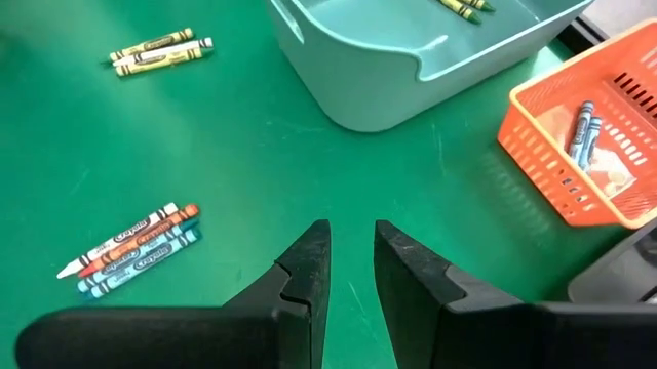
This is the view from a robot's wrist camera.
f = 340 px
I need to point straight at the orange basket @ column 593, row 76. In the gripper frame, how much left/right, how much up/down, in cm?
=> Move 21.7 cm right and 4.0 cm up.
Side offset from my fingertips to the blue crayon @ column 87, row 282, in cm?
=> From here, 18.0 cm left.
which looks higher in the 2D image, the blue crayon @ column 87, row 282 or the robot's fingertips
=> The robot's fingertips are higher in the 2D image.
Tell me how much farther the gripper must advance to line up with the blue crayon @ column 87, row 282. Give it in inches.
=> Roughly 3.8 in.
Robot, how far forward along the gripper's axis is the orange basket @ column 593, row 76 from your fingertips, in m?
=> That'd be 0.199 m.
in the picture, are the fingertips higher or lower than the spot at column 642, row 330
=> In the picture, the fingertips appear higher than the spot at column 642, row 330.
